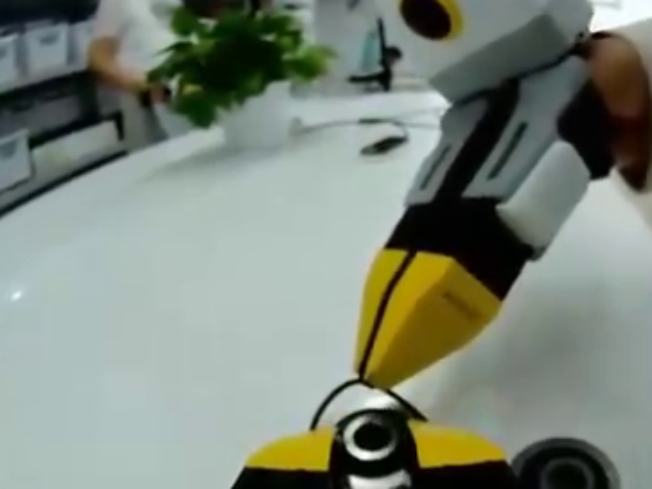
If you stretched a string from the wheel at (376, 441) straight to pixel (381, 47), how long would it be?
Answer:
205.2 cm
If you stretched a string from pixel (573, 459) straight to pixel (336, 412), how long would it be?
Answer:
9.8 cm
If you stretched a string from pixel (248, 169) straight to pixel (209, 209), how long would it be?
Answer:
16.5 cm
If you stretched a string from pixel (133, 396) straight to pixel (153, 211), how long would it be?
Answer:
33.5 cm
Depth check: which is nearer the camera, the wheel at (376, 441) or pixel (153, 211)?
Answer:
the wheel at (376, 441)
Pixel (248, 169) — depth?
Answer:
57.6 cm
